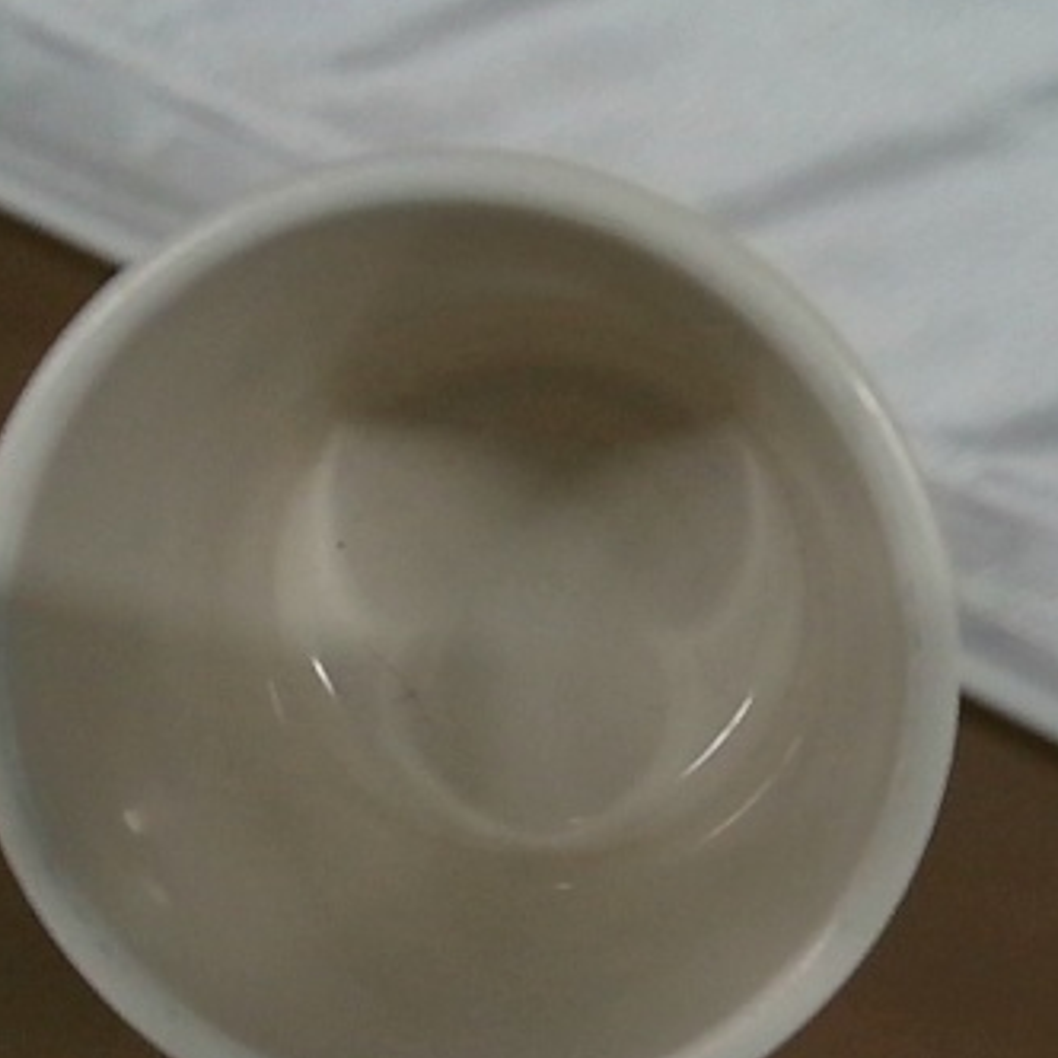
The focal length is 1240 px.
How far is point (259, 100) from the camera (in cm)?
27.3
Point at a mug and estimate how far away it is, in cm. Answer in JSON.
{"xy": [457, 654], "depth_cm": 20.0}
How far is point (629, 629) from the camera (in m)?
0.199
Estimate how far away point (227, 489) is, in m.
0.163
